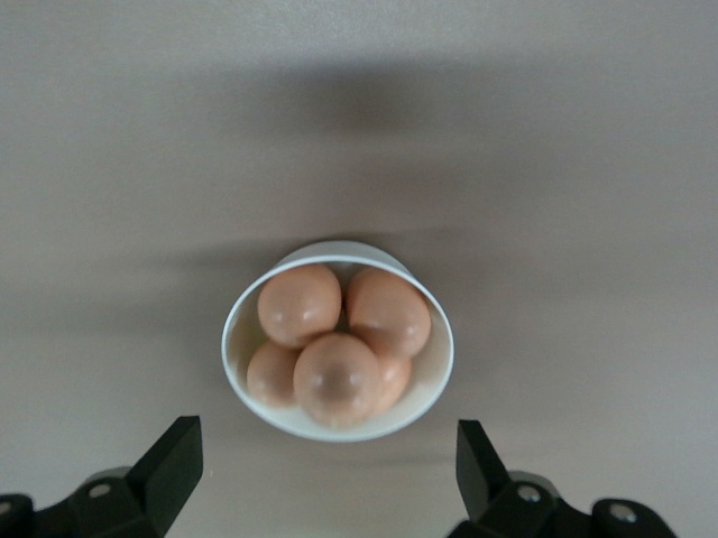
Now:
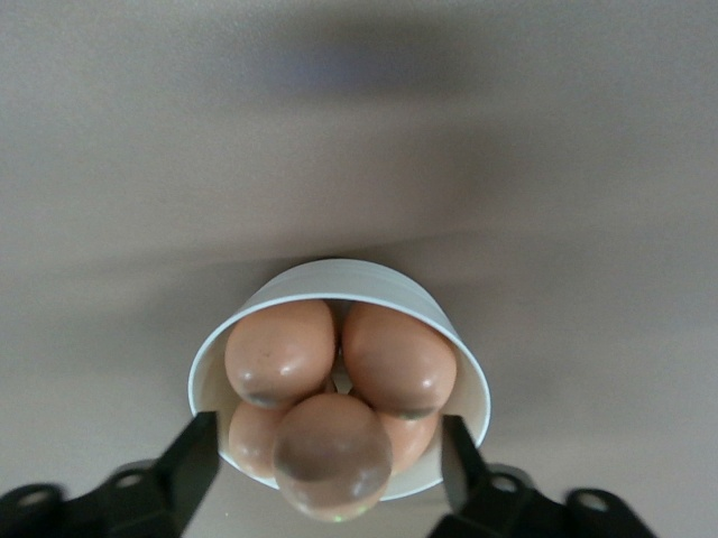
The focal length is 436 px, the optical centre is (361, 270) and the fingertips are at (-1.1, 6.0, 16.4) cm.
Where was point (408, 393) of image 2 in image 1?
[396, 337]
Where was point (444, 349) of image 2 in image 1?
[423, 306]
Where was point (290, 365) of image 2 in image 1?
[309, 311]
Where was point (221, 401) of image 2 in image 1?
[245, 346]
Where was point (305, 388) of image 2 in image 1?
[319, 330]
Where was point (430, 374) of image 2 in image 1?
[412, 324]
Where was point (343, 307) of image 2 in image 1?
[346, 277]
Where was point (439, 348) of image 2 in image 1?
[420, 305]
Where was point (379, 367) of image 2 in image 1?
[375, 315]
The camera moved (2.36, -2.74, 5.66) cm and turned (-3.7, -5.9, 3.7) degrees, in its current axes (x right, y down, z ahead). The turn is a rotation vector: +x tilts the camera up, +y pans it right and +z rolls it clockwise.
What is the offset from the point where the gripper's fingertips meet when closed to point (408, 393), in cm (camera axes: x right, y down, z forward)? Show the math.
In image 1: (396, 337)
Lens distortion: small
With the camera's turn undone = (396, 337) rotated by (3.7, 5.9, -3.7) degrees = (445, 305)
Parallax in y = 305 - 393 = -88 px
Pixels from centre = 305 - 270 = 35 px
Depth = (focal length * move down - pixels from centre * move ahead) / parallax = (436 * (-2.74) - 35 * 5.66) / (-88) = (-1194.64 - 198.1) / (-88) = -1392.74 / (-88) = 15.8 cm
Right of the camera = (x - centre x) * depth / focal length = (408 - 361) * 15.8 / 436 = 1.7 cm
Down from the camera = (y - centre y) * depth / focal length = (393 - 270) * 15.8 / 436 = 4.5 cm
Offset = (right, down, depth) - fingertips = (1.7, 4.5, 15.8) - (-1.1, 6.0, 16.4) = (2.8, -1.5, -0.6) cm
Would the fingertips close on that exact spot? maybe
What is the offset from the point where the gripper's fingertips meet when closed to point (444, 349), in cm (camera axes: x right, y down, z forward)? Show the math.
In image 1: (423, 306)
Lens distortion: small
With the camera's turn undone = (423, 306) rotated by (3.7, 5.9, -3.7) degrees = (471, 273)
Parallax in y = 273 - 349 = -76 px
Pixels from centre = 273 - 270 = 3 px
Depth = (focal length * move down - pixels from centre * move ahead) / parallax = (436 * (-2.74) - 3 * 5.66) / (-76) = (-1194.64 - 16.98) / (-76) = -1211.62 / (-76) = 15.9 cm
Right of the camera = (x - centre x) * depth / focal length = (444 - 361) * 15.9 / 436 = 3.0 cm
Down from the camera = (y - centre y) * depth / focal length = (349 - 270) * 15.9 / 436 = 2.9 cm
Offset = (right, down, depth) - fingertips = (3.0, 2.9, 15.9) - (-1.1, 6.0, 16.4) = (4.1, -3.1, -0.5) cm
Would the fingertips close on that exact spot? no
